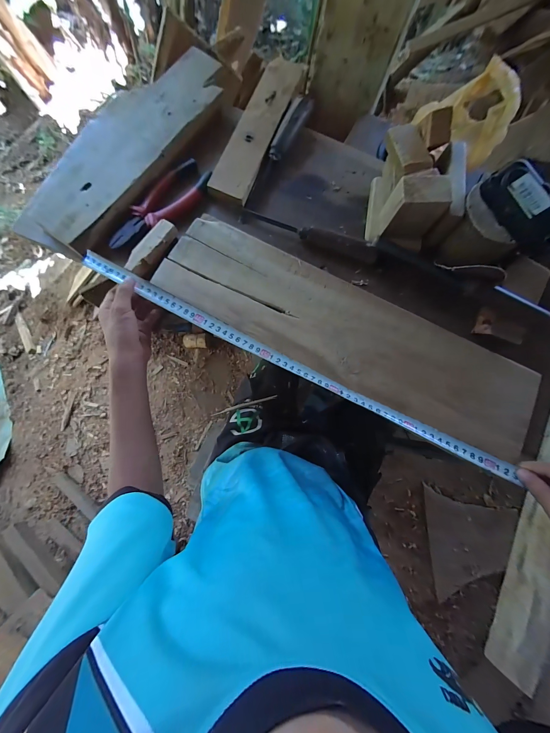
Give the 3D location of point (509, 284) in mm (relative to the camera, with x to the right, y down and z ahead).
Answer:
(371, -129, 419)

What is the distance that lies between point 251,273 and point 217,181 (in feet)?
0.51

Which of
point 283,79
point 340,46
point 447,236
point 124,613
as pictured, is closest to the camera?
point 124,613

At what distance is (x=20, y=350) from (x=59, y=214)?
1777 millimetres

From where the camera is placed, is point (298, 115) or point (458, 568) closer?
point (298, 115)

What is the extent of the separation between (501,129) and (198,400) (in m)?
1.09

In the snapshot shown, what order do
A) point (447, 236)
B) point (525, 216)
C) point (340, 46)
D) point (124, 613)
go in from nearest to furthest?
point (124, 613)
point (525, 216)
point (447, 236)
point (340, 46)

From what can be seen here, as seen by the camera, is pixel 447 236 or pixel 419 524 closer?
pixel 447 236

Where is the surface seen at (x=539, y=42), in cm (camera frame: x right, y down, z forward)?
(127.4, -156.0, 128.1)

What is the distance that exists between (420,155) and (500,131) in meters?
0.21

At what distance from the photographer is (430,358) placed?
0.36 m

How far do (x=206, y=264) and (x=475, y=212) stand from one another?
1.224ft

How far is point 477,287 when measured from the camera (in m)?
0.38

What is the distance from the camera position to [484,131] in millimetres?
446

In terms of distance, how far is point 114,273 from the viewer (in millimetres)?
364

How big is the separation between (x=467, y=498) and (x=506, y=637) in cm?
97.8

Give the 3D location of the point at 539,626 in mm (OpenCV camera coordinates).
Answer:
(303, 298, 304)

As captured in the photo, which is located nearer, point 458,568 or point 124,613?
point 124,613

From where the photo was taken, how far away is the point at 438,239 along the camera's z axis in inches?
16.05

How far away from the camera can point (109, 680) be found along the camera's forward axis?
12.7 cm

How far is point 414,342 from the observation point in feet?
1.21

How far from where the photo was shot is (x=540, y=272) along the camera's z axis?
393 mm

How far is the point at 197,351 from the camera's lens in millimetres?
1134
